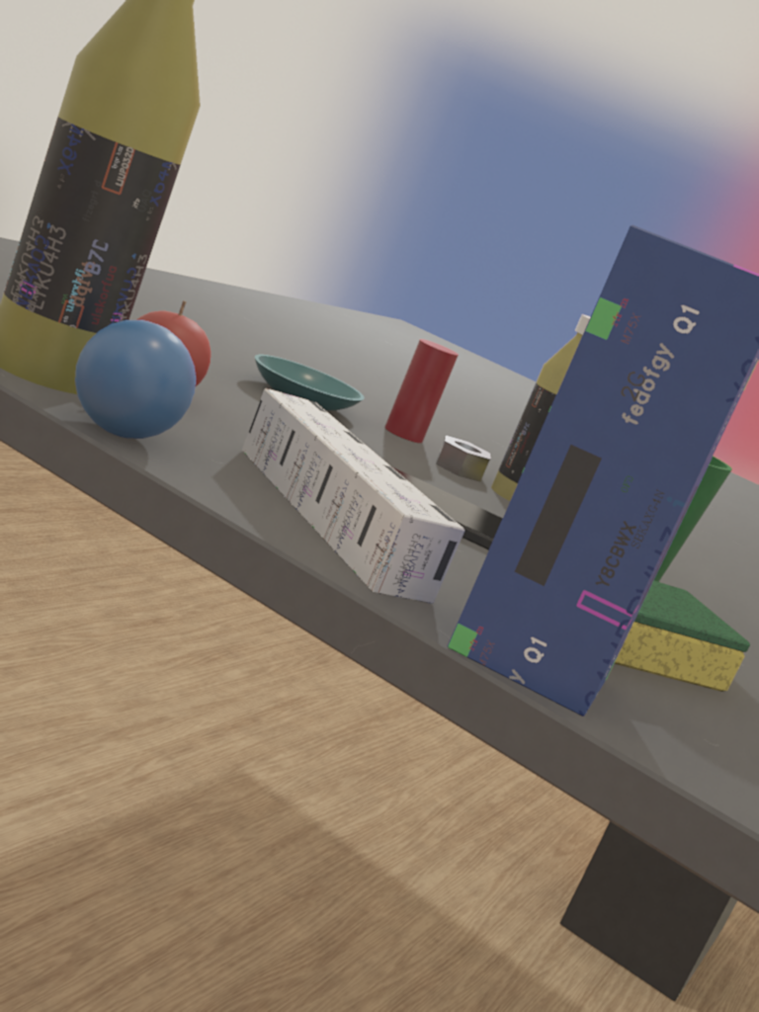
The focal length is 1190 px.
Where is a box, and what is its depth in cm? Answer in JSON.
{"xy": [613, 468], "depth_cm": 51.9}
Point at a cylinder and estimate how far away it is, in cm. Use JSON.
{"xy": [421, 390], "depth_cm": 97.8}
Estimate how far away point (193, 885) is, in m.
1.928
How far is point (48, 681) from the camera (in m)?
2.372
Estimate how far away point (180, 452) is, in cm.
69.4
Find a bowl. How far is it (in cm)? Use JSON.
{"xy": [308, 379], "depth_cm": 101.4}
